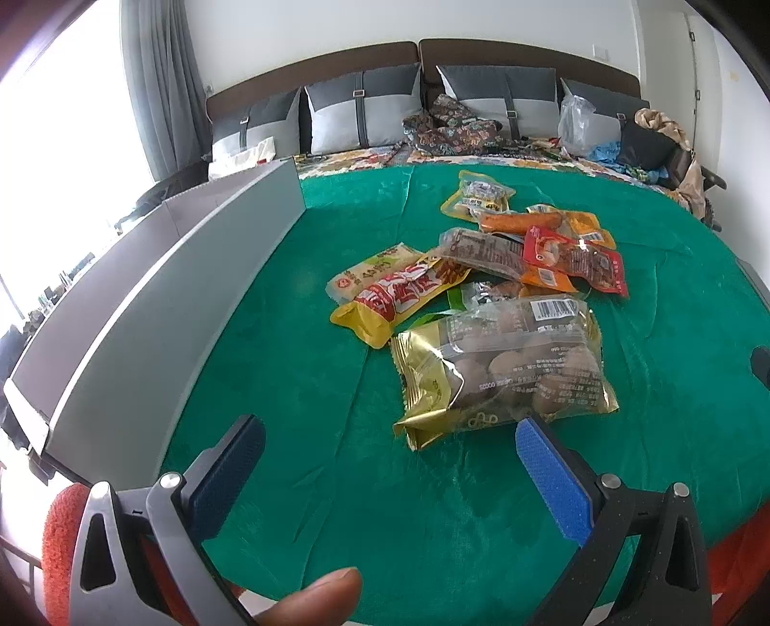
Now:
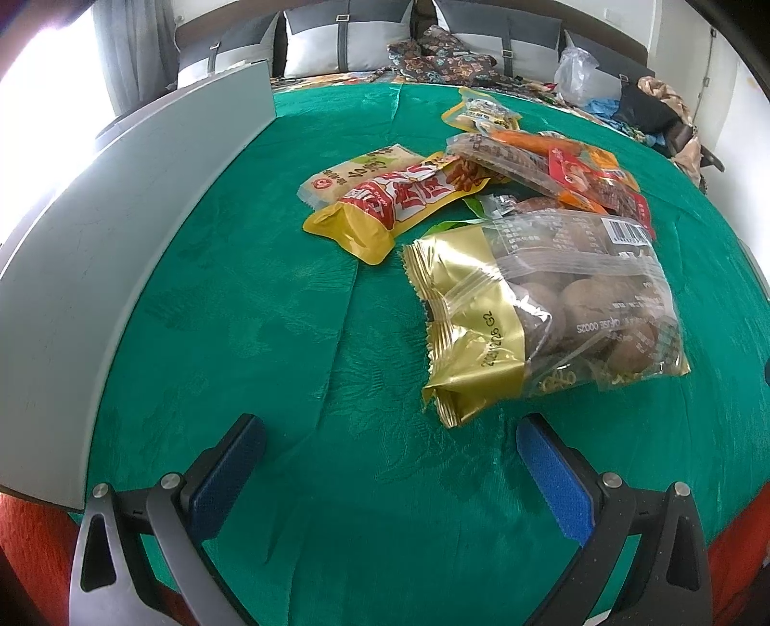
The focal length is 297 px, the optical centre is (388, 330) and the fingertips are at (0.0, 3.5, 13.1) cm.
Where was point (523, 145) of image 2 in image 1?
[506, 228]
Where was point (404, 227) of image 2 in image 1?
[402, 318]
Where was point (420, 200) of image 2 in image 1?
[415, 294]
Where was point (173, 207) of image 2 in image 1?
[226, 296]
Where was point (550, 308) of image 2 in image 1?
[468, 375]
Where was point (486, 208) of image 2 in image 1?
[465, 296]
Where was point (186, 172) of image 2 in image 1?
[236, 268]
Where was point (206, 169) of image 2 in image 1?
[251, 264]
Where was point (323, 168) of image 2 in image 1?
[344, 268]
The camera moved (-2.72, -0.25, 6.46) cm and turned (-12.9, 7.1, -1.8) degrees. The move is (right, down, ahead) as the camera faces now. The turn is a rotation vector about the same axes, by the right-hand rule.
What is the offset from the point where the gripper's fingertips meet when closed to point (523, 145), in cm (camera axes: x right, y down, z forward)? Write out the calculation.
In image 1: (506, 228)
Lens distortion: too large to triangulate
Depth ≈ 22.1 cm
Right of the camera ≈ 12.8 cm
Down from the camera ≈ -17.6 cm
Offset = (right, down, depth) − fingertips = (12.8, -17.6, 22.1) − (0.0, 3.5, 13.1) = (12.8, -21.1, 9.0) cm
Would closing now pinch that exact spot? no
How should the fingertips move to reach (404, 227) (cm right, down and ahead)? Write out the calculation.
In image 1: (402, 318)
Lens distortion: small
Without the rotation = (402, 318) rotated by (12.9, -7.1, 1.8) degrees = (366, 249)
Disparity in x = 366 − 404 = -38 px
Pixels from centre = 366 − 388 = -22 px
Depth = (focal length × move right − pixels from centre × move ahead) ÷ disparity = (297 × (-2.72) − (-22) × 6.46) ÷ (-38) = (-807.84 − (-142.12)) ÷ (-38) = -665.72 ÷ (-38) = 17.5 cm
Right of the camera ≈ 1.0 cm
Down from the camera ≈ -6.3 cm
Offset = (right, down, depth) − fingertips = (1.0, -6.3, 17.5) − (0.0, 3.5, 13.1) = (1.0, -9.8, 4.4) cm
Would closing now pinch that exact spot? no
